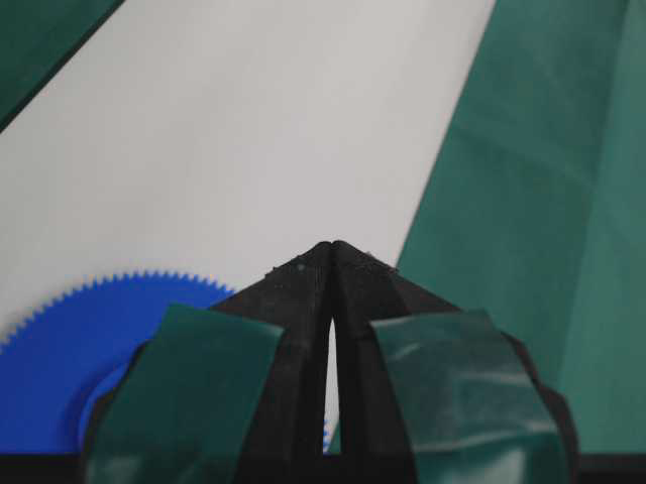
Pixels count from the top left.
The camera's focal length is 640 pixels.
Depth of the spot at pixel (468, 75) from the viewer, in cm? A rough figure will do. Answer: 48 cm.
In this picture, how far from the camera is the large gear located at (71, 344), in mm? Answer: 284 mm.
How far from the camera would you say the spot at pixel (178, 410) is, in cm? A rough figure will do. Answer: 7 cm.
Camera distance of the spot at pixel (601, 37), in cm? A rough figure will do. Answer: 55 cm.
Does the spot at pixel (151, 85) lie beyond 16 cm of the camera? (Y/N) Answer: Y.
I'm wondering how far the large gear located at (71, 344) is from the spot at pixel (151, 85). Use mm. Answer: 175 mm.
